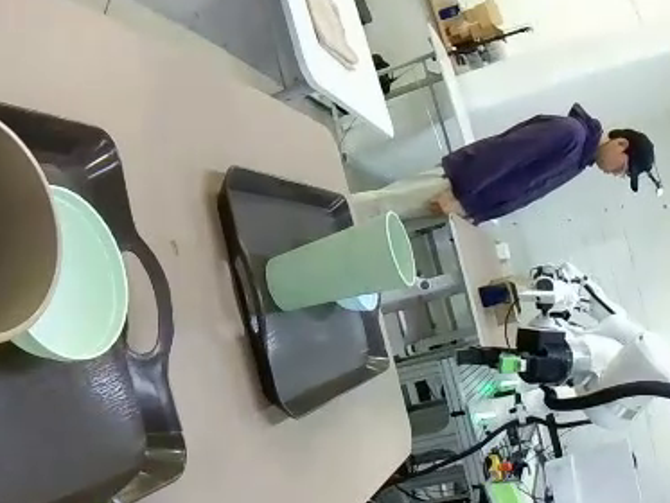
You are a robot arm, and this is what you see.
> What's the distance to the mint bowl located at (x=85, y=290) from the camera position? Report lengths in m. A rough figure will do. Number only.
0.4
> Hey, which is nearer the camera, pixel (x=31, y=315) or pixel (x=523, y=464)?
pixel (x=31, y=315)
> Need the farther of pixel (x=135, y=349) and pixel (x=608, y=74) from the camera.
pixel (x=608, y=74)
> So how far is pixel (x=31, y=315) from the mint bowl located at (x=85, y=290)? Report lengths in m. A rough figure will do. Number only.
0.2
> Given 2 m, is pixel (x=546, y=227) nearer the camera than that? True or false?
false
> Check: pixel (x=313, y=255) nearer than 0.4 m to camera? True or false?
false
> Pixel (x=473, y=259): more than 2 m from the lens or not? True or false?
true
